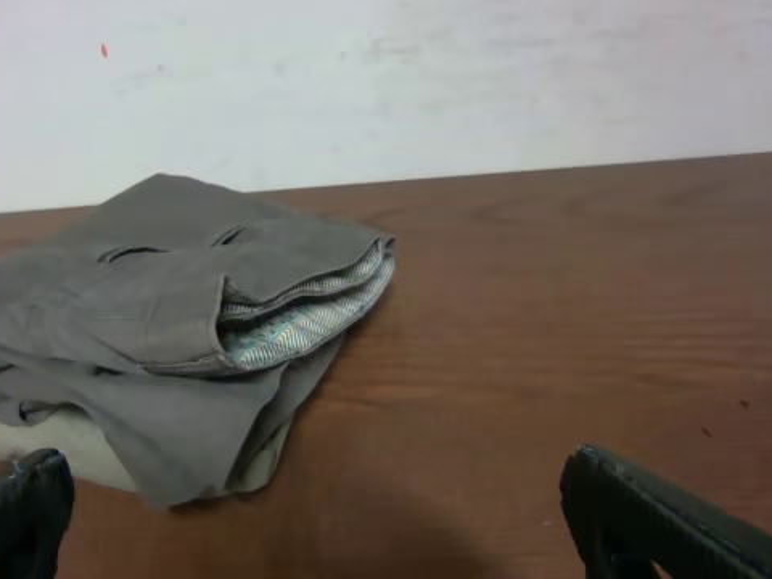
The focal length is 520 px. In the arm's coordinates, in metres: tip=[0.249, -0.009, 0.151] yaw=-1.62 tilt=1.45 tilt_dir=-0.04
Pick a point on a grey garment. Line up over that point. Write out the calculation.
Grey garment: pixel (78, 322)
Going straight down, the gripper lands: below the picture
Offset right in the picture ≈ -0.121 m
Offset up in the picture ≈ 0.142 m
Picture right, in the arm's axes = (cos(yaw), sin(yaw)) = (cos(-1.62), sin(-1.62)) = (-0.049, -0.999)
Picture up, in the arm's axes = (-sin(yaw), cos(yaw)) = (0.999, -0.049)
Move = offset right * picture right + offset up * picture up = -0.121 * (-0.049, -0.999) + 0.142 * (0.999, -0.049) = (0.148, 0.114) m
Goal = tip + move = (0.249, -0.009) + (0.148, 0.114) = (0.397, 0.105) m
Distance to move = sqrt(0.148^2 + 0.114^2) = 0.187 m
Lined up to begin with (within 0.02 m)? 0.187 >= 0.02, so no
